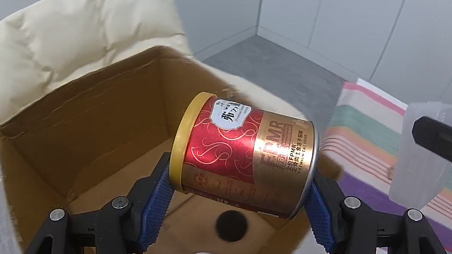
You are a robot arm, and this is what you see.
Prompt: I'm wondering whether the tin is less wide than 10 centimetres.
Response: yes

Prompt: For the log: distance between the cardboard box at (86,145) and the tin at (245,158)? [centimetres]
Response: 33.1

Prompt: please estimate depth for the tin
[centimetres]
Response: 9.3

